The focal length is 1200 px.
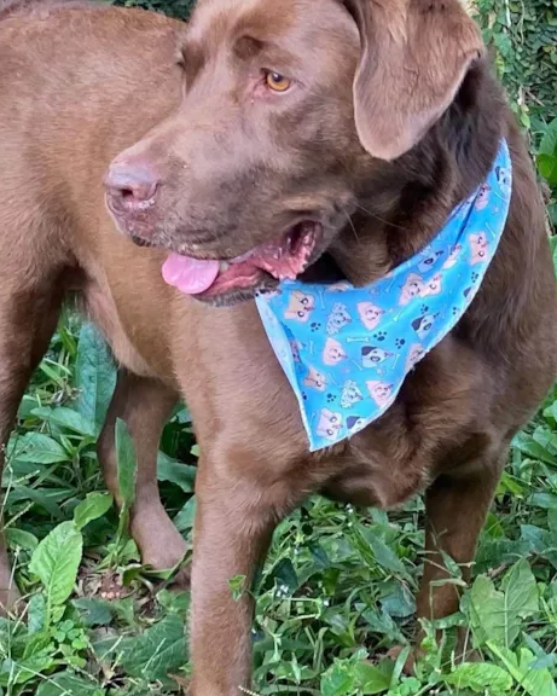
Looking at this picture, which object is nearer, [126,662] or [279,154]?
[279,154]

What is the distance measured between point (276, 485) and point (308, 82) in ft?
2.71

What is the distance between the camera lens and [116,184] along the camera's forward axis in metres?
2.17

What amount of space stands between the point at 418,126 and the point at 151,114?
961 millimetres

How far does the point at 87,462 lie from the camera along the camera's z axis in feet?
12.4

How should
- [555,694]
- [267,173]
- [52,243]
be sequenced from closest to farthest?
[267,173], [555,694], [52,243]

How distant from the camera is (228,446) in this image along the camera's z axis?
2478 millimetres

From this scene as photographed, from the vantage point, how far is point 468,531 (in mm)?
2880

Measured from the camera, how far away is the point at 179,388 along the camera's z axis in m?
2.93

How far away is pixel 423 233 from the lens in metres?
2.37

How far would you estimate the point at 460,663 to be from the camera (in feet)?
9.24

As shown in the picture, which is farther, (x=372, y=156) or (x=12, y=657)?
(x=12, y=657)

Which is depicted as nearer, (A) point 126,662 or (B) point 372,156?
(B) point 372,156

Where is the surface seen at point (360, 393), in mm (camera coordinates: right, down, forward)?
(161, 88, 2367)

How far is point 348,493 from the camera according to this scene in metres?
2.58

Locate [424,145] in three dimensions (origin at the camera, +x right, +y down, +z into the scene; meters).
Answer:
(0.28, -0.38, 2.28)

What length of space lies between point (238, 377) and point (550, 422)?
1.54 m

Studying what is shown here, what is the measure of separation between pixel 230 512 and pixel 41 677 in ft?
2.44

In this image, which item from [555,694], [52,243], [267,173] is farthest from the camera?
[52,243]

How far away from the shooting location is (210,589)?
254 cm

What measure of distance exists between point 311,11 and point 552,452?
182 centimetres

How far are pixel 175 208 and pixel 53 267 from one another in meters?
1.09

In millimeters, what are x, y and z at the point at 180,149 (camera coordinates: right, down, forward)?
(-179, -363, 2184)
